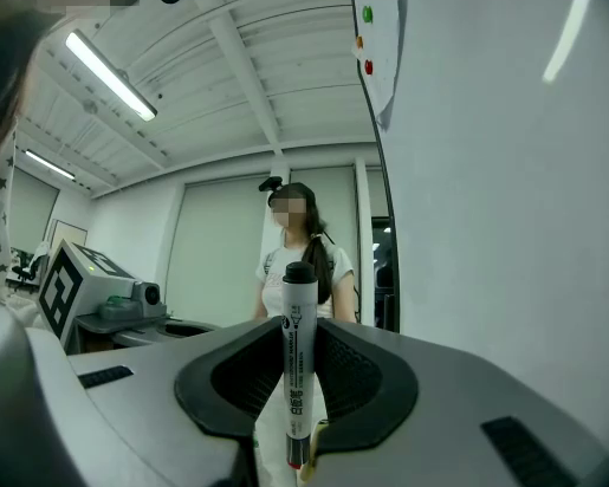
Prompt: From the camera's point of view, which is nearer: the spot at (354,205) or the marker at (296,329)?
Response: Pretty sure it's the marker at (296,329).

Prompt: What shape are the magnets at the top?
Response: The magnets look round.

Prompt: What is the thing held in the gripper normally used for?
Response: It is normally used for writing on a whiteboard.

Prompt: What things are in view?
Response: In view are a whiteboard marker, black gripper jaws, a person in a white T-shirt, a white box with black-and-white square patterns, a whiteboard, colored magnets, window blinds and ceiling lights.

